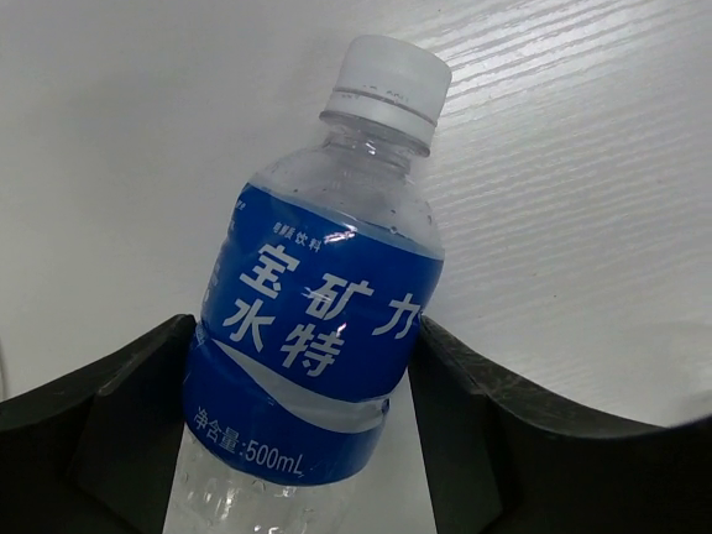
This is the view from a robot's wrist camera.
Estimate the camera's range to the white cap.
The photo places the white cap at a depth of 11.7 centimeters.
Verify: width of the blue label > 8.2 centimeters?
no
How wide does the hand have to open to take the white cap?
Width-wise, the white cap comes in at 2.8 centimeters.
The white cap seen at (392, 83) and the blue label seen at (307, 334): distance?
The 3D distance between the white cap seen at (392, 83) and the blue label seen at (307, 334) comes to 6.4 centimeters.
distance camera the blue label
From where the picture was taken, the blue label is about 10.9 centimeters away.
